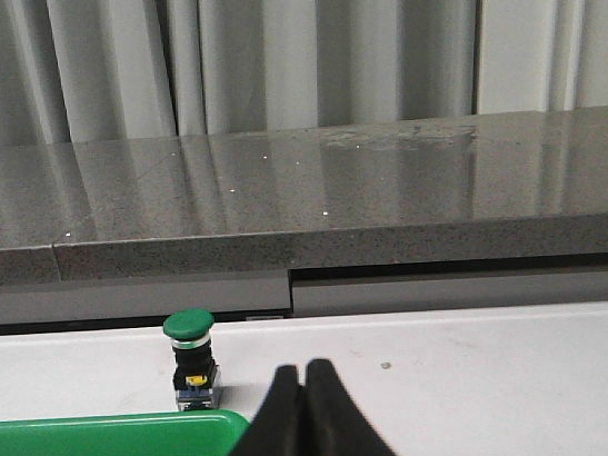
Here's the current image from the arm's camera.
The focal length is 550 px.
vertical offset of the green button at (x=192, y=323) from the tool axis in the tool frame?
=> The gripper should go 12 cm down.
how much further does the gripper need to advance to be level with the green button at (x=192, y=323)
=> Close to 27 cm.
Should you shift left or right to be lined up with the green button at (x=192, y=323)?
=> Left.
